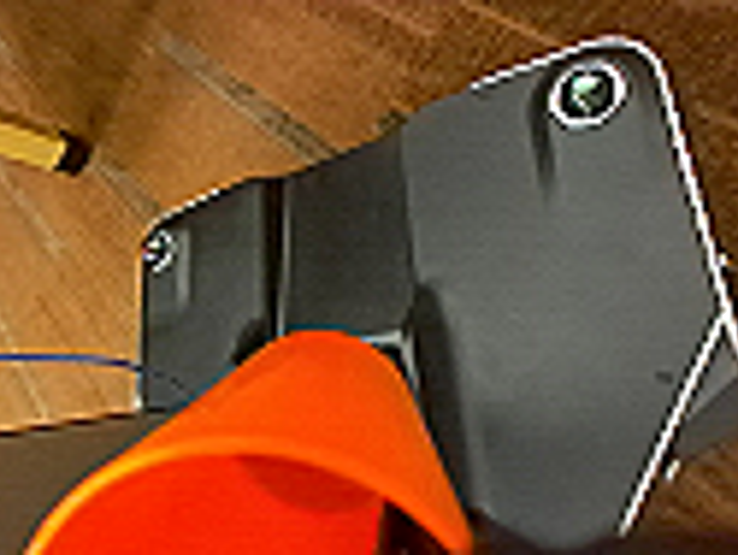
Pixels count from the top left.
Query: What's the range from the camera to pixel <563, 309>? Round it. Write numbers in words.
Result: Forty-four centimetres
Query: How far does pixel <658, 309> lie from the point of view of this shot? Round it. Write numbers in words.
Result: Forty-one centimetres
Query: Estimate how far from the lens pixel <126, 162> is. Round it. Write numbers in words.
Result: One hundred twenty-one centimetres
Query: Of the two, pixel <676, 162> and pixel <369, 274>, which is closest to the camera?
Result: Pixel <676, 162>
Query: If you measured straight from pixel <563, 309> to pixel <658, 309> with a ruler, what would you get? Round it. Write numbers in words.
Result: Seven centimetres
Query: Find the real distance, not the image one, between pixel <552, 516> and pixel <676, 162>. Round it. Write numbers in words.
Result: Twenty-nine centimetres
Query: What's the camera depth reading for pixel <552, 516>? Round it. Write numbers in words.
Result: Forty-two centimetres
